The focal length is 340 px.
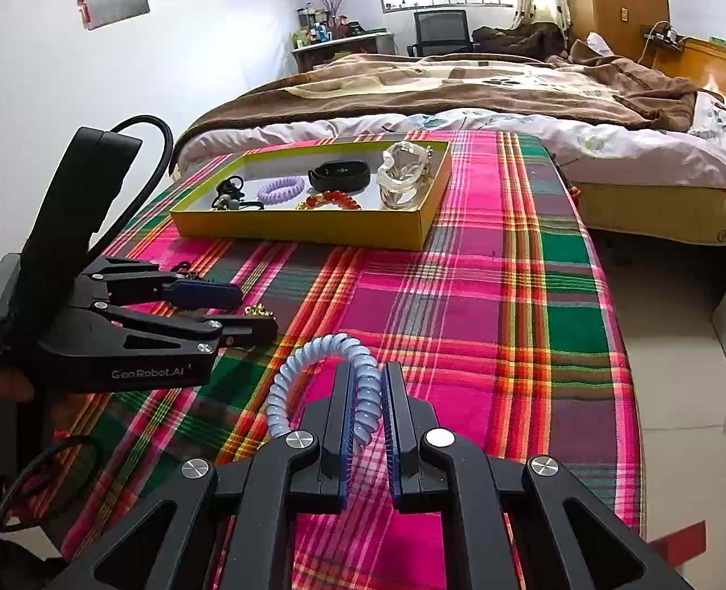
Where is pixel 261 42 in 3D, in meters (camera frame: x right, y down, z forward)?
(-0.731, -1.798, 1.844)

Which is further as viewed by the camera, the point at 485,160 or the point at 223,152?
the point at 223,152

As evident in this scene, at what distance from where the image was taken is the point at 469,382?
162 millimetres

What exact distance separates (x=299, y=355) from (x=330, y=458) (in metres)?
0.068

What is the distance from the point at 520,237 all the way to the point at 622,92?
1330 mm

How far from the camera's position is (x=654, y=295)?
72.2cm

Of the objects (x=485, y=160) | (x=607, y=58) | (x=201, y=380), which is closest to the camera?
(x=201, y=380)

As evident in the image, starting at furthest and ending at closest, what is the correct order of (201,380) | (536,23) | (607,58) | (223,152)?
(536,23) > (607,58) > (223,152) > (201,380)

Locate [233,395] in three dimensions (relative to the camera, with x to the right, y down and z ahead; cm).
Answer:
(-7.5, 5.8, 18.0)

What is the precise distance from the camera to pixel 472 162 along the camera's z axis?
348 millimetres

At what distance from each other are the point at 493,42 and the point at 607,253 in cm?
189.5

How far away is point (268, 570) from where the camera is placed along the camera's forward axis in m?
0.039

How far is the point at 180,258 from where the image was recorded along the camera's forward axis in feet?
1.012

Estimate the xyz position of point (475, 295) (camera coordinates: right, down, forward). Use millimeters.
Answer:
(70, 1, 204)

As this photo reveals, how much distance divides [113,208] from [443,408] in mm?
1617

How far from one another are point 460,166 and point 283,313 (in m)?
0.252

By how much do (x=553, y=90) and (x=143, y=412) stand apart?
125.9cm

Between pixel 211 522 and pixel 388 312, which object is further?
pixel 388 312

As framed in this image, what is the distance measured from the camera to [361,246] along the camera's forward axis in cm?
26.2

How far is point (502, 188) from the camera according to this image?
29.7 centimetres

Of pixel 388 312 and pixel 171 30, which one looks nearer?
pixel 388 312

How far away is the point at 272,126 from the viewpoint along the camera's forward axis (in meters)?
0.799

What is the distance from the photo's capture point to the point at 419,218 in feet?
0.737
